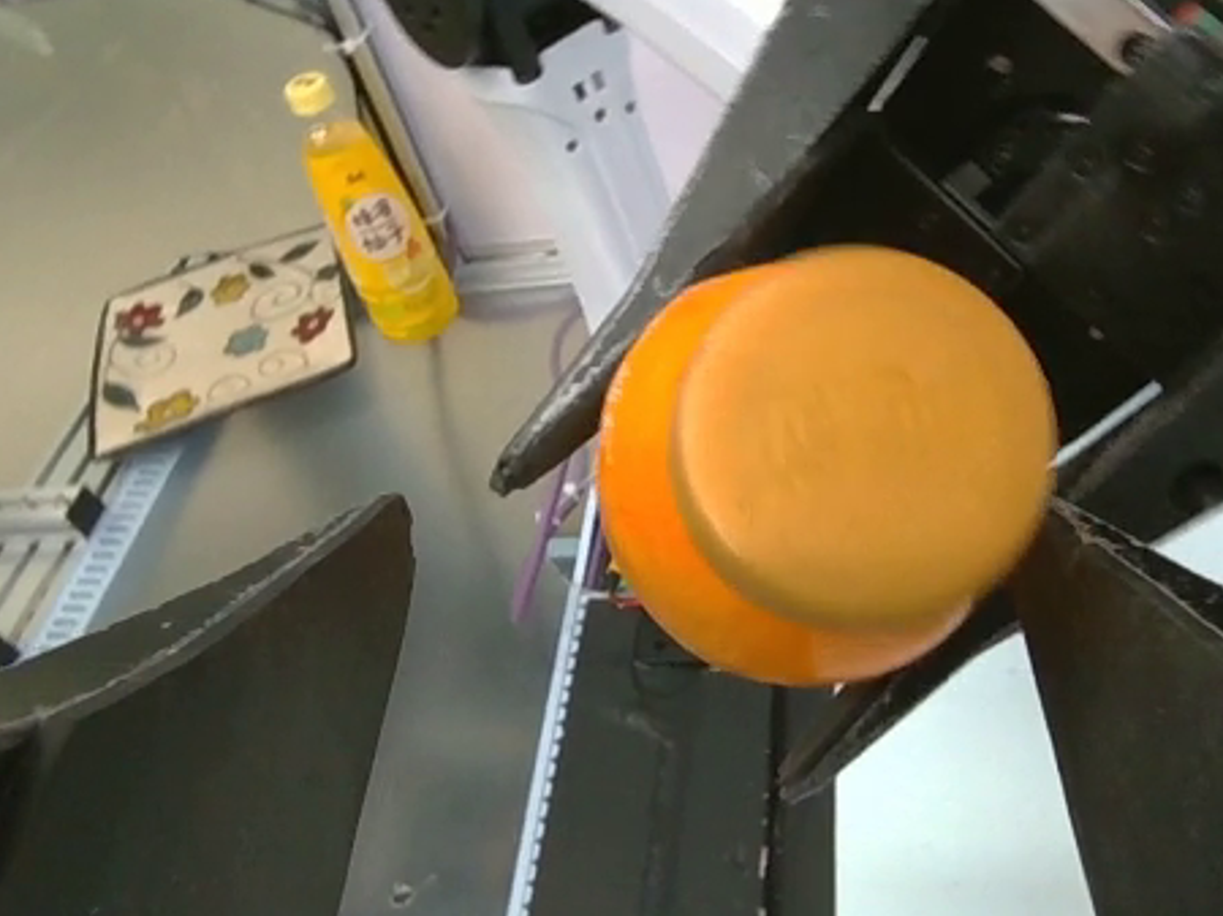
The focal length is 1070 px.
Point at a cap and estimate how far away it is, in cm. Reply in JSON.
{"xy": [860, 444], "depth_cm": 11.3}
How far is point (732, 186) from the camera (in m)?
0.181
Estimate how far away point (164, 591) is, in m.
0.721
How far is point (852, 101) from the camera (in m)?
0.177
